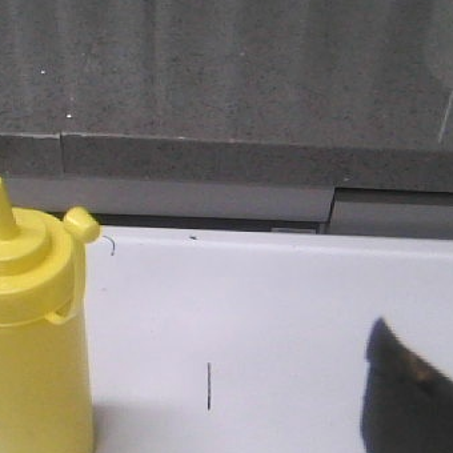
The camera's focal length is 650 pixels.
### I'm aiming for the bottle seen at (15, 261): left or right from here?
left

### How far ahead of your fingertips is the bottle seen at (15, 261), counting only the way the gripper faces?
6.2 in

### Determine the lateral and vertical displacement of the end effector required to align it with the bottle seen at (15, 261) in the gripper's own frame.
2.6 in to the left, 1.8 in down

